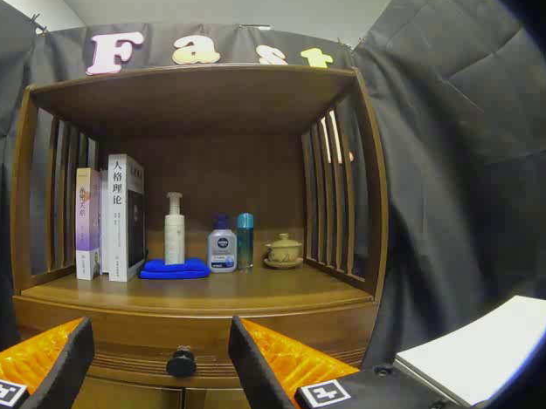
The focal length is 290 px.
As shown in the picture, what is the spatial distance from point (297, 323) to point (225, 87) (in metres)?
0.419

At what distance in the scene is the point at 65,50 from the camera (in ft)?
3.232

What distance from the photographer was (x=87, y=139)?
1.791 ft

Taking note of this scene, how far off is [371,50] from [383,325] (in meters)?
1.709

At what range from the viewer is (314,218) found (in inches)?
27.03

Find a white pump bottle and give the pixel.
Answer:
(174, 228)

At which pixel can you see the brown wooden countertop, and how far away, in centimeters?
[267, 287], 46.2 centimeters

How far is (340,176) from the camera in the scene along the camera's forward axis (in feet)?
1.790

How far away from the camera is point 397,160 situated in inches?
49.03

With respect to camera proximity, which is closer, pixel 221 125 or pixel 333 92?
pixel 333 92

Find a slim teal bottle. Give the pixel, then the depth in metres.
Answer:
(245,240), 0.595 metres

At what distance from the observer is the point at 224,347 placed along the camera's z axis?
1.057 feet

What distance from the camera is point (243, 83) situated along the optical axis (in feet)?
1.403

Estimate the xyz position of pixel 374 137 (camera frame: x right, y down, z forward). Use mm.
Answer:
(158, -110, 399)

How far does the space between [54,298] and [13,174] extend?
0.222 m

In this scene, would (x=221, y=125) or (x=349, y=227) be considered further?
(x=221, y=125)

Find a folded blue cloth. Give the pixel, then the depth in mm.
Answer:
[174, 269], 493 mm

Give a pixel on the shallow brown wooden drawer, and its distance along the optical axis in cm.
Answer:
[162,344], 30.6 cm

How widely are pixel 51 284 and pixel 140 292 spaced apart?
15.3 cm

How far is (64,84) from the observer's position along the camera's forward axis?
0.322 metres

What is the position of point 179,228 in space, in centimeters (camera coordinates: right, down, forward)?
(-19.1, 5.6, 56.5)

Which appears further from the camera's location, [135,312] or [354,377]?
[135,312]
